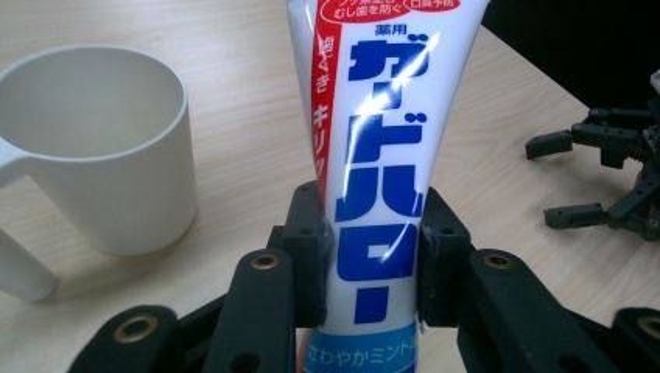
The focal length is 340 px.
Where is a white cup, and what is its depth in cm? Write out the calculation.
Pixel: (95, 122)
Endpoints: (98, 45), (98, 249)
Span in the image = 249 - 45 = 204 px
Physical span ≈ 11.2 cm
Depth = focal length · physical span / span in the image = 340 · 11.2 / 204 = 18.7 cm
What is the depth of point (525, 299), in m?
0.061
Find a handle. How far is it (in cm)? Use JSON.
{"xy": [28, 282], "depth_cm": 16.7}
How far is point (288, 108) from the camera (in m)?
0.313
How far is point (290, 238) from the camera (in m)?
0.075
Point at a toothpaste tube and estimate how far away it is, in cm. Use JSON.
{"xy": [382, 50], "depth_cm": 8.0}
